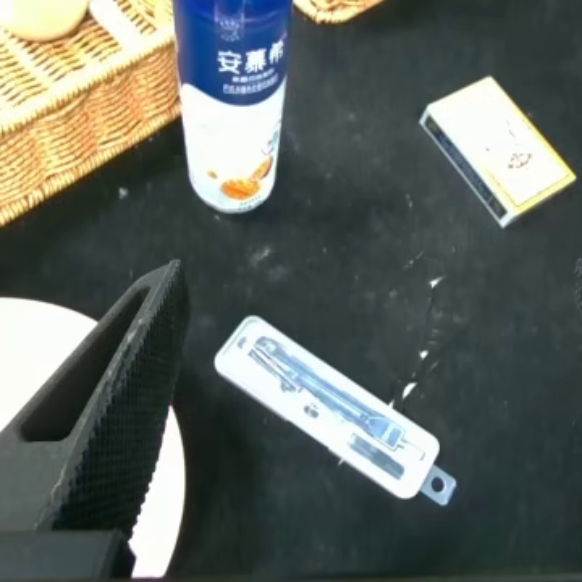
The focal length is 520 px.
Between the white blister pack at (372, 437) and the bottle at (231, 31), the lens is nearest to the bottle.
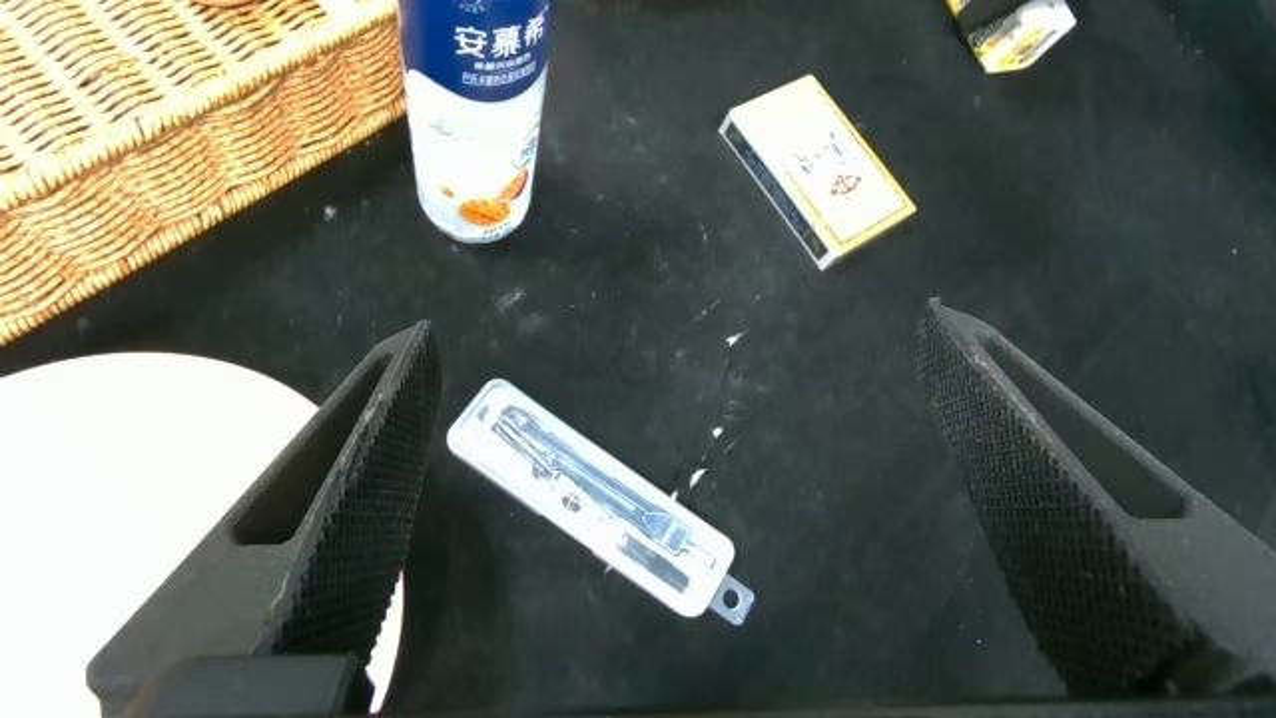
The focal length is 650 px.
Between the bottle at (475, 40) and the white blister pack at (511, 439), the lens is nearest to the bottle.
